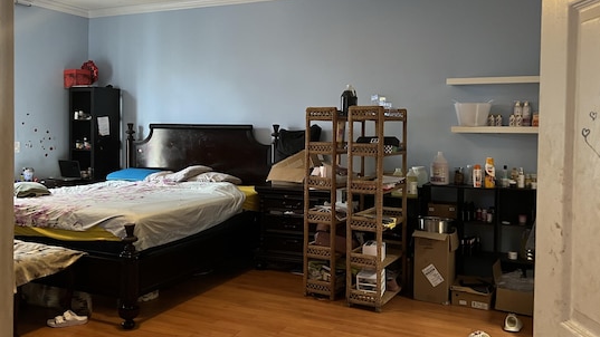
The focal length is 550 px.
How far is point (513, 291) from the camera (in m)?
3.830
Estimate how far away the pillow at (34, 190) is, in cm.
428.5
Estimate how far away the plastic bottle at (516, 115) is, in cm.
428.1
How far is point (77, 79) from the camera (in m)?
6.023
